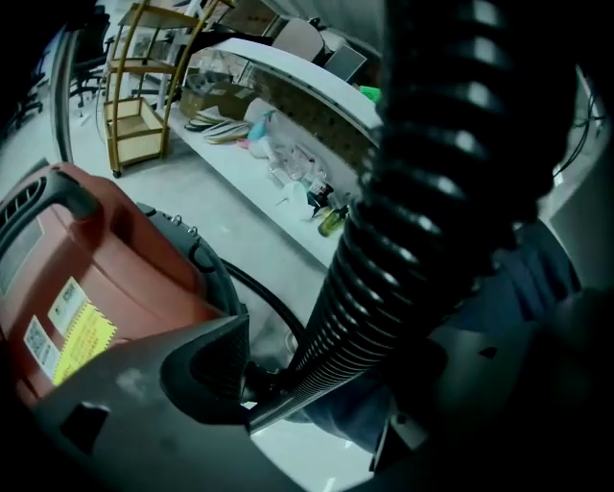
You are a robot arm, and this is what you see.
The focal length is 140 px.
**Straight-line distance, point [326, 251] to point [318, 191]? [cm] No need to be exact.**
24 cm

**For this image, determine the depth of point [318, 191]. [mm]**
570 mm

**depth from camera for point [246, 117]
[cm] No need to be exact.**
71 cm

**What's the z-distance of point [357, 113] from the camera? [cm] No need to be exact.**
26 cm

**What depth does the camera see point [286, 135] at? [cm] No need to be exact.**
75 cm

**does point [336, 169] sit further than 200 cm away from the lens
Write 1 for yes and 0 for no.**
0

